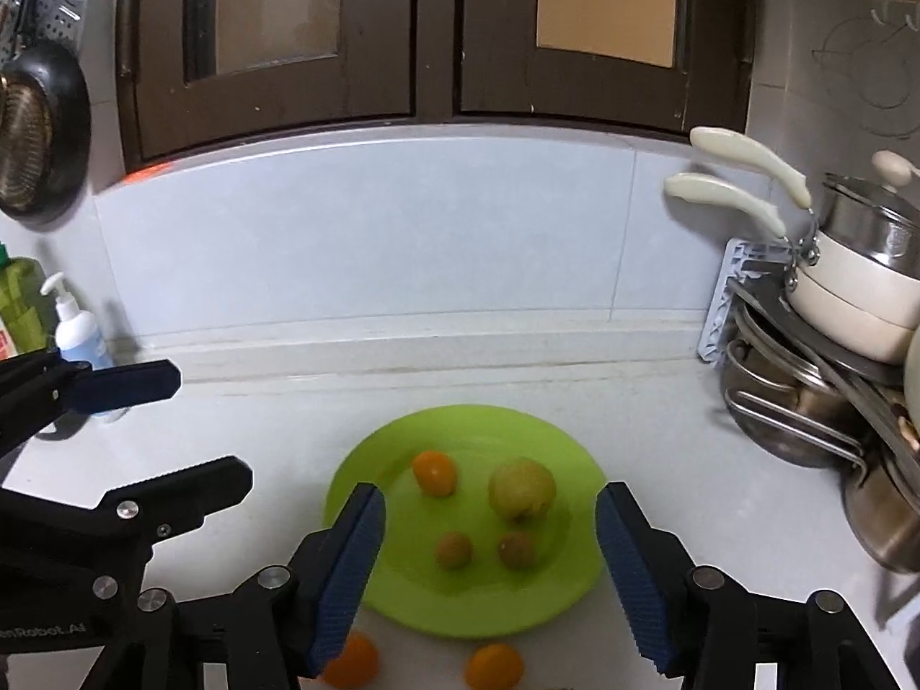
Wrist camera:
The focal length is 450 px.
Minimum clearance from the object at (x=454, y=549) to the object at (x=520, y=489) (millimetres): 31 millimeters
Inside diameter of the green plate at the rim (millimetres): 198 millimeters
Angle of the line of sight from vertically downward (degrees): 57°
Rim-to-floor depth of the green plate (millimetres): 16 millimeters
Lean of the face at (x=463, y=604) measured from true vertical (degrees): 72°
